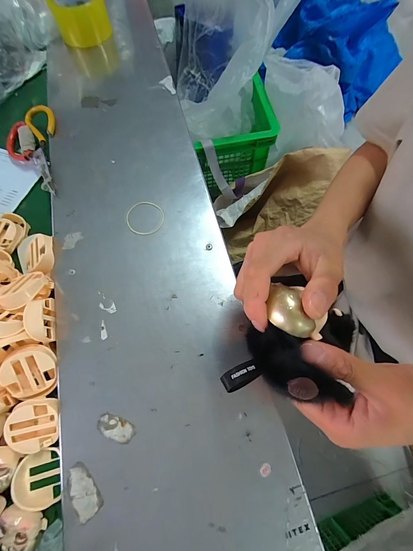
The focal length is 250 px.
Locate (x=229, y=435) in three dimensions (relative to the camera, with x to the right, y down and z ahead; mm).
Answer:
(25, 173, 268)

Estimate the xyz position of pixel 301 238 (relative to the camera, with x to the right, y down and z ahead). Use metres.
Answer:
(0.076, -0.029, 0.197)

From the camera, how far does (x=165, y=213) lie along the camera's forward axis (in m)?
0.37

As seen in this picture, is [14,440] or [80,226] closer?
[14,440]

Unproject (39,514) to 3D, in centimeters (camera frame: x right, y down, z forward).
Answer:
(-17.6, 25.1, 26.1)

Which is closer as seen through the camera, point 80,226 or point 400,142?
point 400,142

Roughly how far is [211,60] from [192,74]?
67 mm

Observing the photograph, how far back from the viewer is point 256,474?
0.839ft

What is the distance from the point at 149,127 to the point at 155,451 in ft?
1.56

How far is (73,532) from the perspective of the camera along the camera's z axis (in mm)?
240

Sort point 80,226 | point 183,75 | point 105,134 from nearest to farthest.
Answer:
point 80,226, point 105,134, point 183,75

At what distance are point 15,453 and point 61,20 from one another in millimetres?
715

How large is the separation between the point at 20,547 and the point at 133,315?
0.812ft

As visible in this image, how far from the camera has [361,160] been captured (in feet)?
1.12

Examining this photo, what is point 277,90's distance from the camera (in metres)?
0.67

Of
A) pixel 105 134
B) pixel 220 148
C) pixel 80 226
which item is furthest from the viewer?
pixel 220 148

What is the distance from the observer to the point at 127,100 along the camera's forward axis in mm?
446

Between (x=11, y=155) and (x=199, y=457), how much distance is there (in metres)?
0.55

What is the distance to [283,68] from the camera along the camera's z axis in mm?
705

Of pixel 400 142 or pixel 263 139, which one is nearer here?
pixel 400 142

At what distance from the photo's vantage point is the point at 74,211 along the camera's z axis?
37.3 cm

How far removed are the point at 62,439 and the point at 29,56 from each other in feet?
2.31

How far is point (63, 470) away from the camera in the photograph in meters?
0.26
